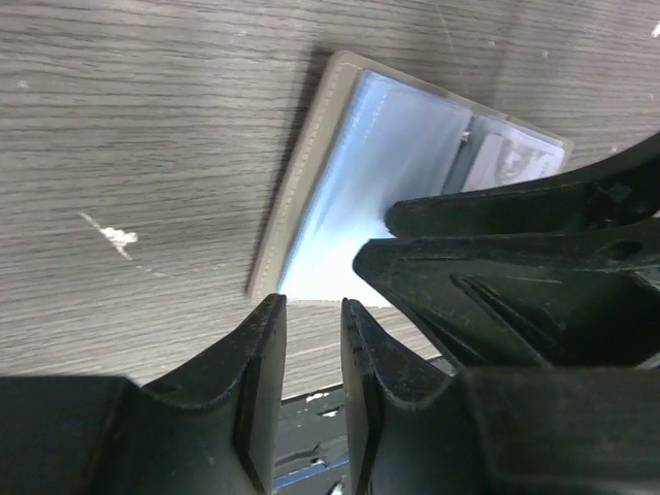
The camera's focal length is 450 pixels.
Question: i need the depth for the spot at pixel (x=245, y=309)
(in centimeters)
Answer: 18.9 centimeters

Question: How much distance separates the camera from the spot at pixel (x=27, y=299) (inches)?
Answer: 5.7 inches

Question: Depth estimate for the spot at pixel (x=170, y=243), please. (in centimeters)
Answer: 15.9 centimeters

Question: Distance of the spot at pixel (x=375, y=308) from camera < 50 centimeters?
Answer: yes

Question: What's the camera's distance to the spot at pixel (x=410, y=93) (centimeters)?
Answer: 16.8 centimeters

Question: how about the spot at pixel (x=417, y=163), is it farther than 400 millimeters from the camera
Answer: no

